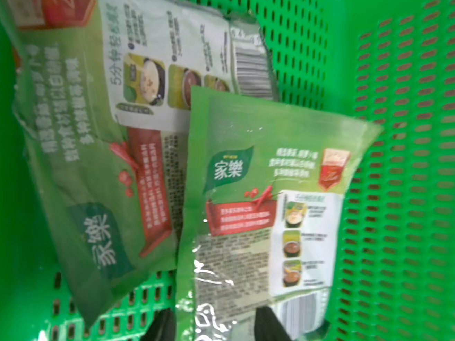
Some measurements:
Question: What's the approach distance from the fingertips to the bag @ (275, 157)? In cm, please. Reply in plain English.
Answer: In the pointing direction, the distance still to close between the jaws and the bag @ (275, 157) is 5.4 cm.

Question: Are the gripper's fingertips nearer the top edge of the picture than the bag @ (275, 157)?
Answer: No.

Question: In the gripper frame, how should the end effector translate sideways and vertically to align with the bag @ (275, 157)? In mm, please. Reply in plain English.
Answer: The sideways and vertical offset from the gripper's axis to the bag @ (275, 157) is 31 mm right and 43 mm up.

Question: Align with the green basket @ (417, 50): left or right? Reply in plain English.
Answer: Measured against the claw, the green basket @ (417, 50) lies right.

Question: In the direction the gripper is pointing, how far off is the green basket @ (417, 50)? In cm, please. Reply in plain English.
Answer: Measured along the approach axis, the fingertips are short of the green basket @ (417, 50) by 10.1 cm.

